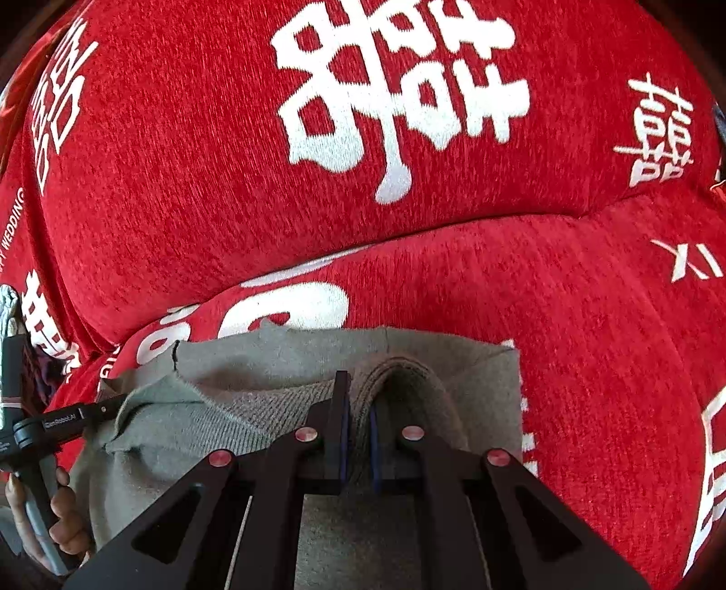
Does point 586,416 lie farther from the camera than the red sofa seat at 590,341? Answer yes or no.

no

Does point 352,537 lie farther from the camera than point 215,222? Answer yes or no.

no

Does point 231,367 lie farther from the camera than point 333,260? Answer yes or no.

no

